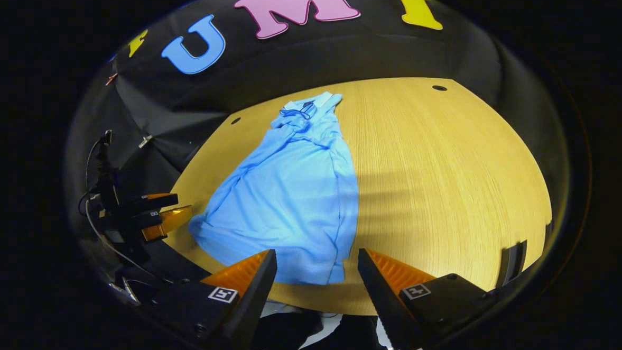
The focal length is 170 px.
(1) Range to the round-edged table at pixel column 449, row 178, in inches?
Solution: 7.2 in
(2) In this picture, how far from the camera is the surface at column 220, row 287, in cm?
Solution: 7.1 cm
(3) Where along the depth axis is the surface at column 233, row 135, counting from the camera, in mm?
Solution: 573 mm
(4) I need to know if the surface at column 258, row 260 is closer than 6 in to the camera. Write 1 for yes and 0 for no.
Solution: 1
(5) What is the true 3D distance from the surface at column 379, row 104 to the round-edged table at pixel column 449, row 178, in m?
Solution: 0.290 m
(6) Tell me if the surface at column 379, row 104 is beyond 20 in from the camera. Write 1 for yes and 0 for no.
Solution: 0
